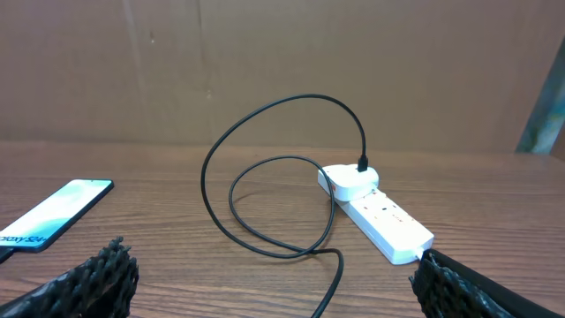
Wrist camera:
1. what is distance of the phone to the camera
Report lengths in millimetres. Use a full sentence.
The estimated depth of the phone from the camera is 367 millimeters.
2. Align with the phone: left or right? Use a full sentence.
With the gripper as reference, the phone sits to the left.
